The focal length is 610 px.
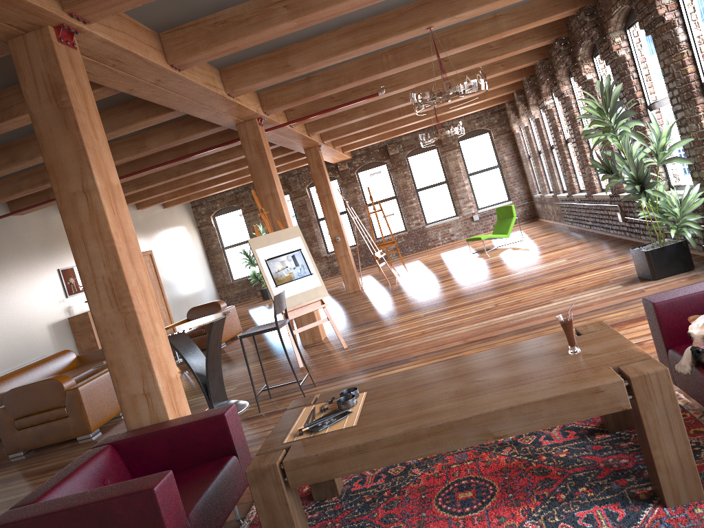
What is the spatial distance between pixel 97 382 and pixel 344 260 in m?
6.34

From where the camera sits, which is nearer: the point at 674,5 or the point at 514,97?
the point at 674,5

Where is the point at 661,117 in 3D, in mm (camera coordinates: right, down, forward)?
(3552, -1361, 6984)

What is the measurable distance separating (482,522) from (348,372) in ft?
11.3

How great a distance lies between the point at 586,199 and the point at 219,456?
896 centimetres

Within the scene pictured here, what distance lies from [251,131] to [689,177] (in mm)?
5262

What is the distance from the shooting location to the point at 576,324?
5331 millimetres

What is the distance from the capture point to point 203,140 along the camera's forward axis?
31.6 feet

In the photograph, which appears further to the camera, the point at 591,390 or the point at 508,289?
the point at 508,289

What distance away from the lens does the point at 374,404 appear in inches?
116

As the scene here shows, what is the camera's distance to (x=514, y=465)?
305cm

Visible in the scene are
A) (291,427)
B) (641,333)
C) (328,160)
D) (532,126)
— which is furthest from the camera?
(328,160)

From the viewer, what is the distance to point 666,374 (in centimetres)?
232

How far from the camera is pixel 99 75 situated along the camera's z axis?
4757mm

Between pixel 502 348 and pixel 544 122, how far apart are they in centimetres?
1077

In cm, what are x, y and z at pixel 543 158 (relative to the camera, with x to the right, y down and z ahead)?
(424, -171, 1348)

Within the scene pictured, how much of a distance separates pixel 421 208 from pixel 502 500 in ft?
47.8

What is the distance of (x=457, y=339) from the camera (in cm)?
602

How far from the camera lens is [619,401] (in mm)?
2350

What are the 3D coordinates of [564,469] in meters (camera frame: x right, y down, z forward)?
(1.00, 1.10, 2.87)

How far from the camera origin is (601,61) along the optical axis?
27.8ft

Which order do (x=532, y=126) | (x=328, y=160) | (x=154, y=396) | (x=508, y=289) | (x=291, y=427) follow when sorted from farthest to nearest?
1. (x=328, y=160)
2. (x=532, y=126)
3. (x=508, y=289)
4. (x=154, y=396)
5. (x=291, y=427)

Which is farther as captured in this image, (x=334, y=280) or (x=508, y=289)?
(x=334, y=280)
